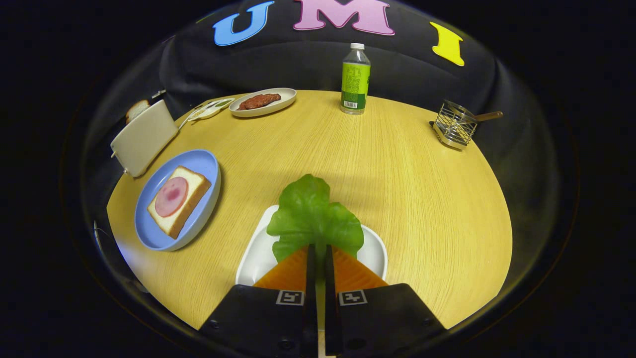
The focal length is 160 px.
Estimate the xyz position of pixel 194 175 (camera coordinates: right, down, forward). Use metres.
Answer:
(-0.197, -0.018, 0.192)

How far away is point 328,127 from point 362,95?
0.130 m

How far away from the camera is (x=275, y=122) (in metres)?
0.355

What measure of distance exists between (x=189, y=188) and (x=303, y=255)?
0.194m

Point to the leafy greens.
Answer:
[312, 216]

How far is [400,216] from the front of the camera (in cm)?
19.0

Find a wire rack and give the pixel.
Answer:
[454, 124]

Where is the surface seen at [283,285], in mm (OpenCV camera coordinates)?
(-23, 68, 77)

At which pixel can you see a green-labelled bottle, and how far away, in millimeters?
(355, 80), 285 millimeters

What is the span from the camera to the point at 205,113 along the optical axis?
16.12 inches

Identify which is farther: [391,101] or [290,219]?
[391,101]

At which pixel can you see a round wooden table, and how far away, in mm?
(387, 169), 245 mm

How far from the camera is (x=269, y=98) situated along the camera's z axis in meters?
0.419

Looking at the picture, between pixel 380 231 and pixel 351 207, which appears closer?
pixel 380 231

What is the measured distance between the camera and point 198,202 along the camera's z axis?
0.593ft

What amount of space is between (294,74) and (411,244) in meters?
0.709

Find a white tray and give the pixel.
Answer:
(256,258)

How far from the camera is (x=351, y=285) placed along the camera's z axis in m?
0.079

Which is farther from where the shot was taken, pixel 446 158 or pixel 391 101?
pixel 391 101

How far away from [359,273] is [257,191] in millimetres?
180

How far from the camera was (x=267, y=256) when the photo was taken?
152 mm

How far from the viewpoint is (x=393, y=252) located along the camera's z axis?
0.518 feet

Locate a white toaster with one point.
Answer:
(144, 136)
